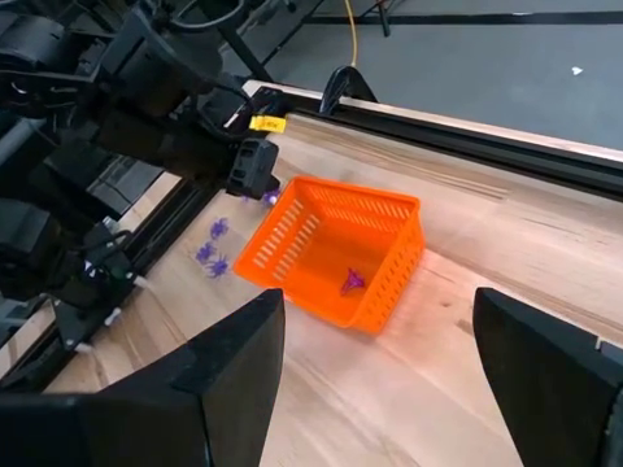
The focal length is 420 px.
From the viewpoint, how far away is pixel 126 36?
319 millimetres

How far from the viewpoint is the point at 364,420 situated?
0.30 meters

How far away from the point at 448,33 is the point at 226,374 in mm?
2240

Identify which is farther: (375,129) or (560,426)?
(375,129)

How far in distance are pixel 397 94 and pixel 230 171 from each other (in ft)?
5.48

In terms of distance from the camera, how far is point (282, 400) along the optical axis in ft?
1.16

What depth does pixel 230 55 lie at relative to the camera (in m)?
3.29

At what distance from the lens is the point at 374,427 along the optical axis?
296 millimetres

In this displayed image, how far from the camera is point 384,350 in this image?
32.5 cm

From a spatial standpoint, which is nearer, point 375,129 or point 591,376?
point 591,376

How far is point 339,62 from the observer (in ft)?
7.79

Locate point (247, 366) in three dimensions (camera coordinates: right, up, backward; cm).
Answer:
(-1.1, -2.4, -7.6)

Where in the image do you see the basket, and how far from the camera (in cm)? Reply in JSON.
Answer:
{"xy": [336, 253], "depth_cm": 40.8}

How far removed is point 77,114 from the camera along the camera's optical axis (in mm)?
341

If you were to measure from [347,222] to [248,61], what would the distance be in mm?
2390

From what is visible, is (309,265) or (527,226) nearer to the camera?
(527,226)

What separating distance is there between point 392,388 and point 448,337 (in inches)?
2.18

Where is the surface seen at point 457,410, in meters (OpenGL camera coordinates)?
(0.097, -0.118, -0.271)
